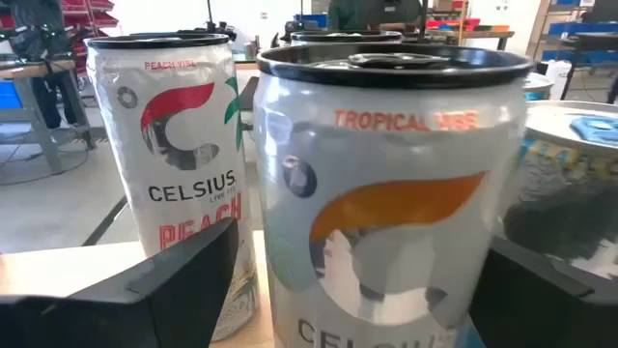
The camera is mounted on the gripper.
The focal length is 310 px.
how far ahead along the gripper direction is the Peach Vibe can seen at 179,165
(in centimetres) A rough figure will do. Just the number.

2

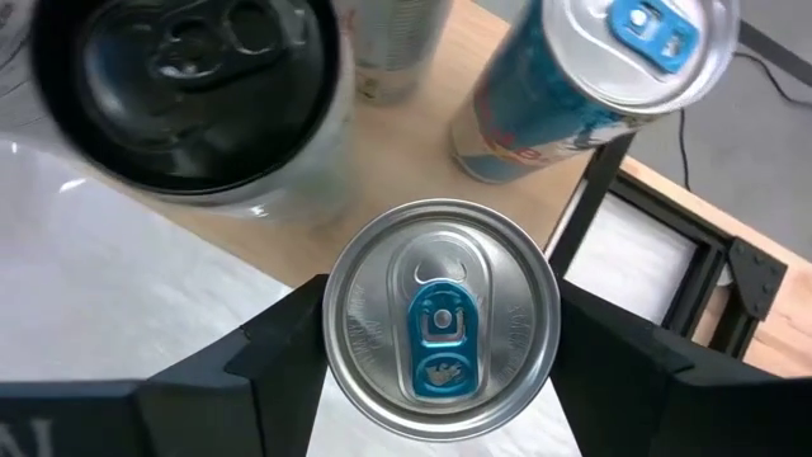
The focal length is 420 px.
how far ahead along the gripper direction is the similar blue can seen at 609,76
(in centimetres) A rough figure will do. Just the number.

2

